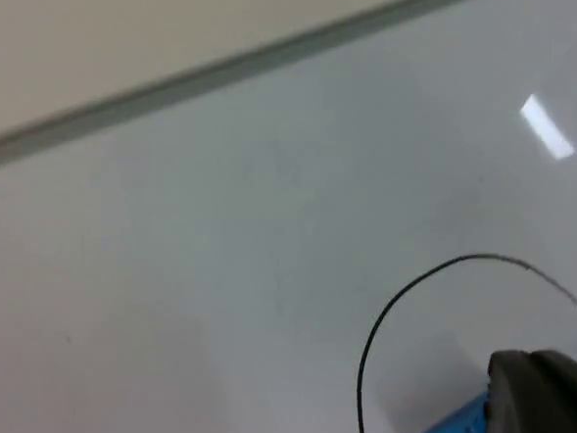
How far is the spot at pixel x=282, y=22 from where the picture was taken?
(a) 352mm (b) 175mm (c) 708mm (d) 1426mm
(a) 352mm
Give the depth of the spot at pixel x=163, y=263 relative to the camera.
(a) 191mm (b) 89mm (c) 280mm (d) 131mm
(c) 280mm
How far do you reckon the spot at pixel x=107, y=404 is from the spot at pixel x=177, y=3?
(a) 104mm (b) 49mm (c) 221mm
(c) 221mm
